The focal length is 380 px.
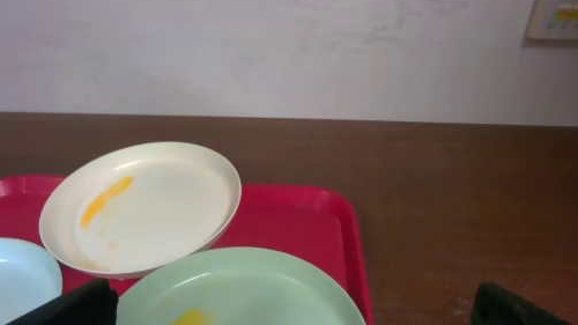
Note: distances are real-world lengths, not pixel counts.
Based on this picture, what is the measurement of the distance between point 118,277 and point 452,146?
1.527 ft

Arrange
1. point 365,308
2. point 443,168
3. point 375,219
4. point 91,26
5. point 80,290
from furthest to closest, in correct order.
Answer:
point 91,26
point 443,168
point 375,219
point 365,308
point 80,290

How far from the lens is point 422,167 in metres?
0.493

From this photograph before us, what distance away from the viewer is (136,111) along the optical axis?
0.633m

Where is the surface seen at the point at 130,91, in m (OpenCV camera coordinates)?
(-0.261, -0.116, 0.616)

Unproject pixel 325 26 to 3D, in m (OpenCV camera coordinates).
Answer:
(0.054, -0.203, 0.557)

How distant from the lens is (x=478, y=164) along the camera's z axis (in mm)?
502

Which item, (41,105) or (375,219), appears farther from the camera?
(41,105)

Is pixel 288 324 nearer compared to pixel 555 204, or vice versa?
pixel 288 324

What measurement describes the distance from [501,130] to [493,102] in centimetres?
4.7

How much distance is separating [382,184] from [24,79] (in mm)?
590

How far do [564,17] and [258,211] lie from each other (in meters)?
0.524

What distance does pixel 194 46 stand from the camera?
1.894ft

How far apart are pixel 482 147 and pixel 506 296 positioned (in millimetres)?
525

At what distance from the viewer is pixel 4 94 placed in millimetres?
625

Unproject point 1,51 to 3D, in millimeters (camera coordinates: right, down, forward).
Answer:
(-454, -176, 589)

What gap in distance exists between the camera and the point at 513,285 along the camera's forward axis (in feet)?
1.052

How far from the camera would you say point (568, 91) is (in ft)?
1.954

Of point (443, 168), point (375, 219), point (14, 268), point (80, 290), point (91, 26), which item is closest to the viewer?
point (80, 290)

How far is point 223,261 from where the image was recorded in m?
0.314

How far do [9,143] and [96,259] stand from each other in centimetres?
32.9

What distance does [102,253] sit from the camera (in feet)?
1.111

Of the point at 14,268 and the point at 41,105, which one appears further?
the point at 41,105
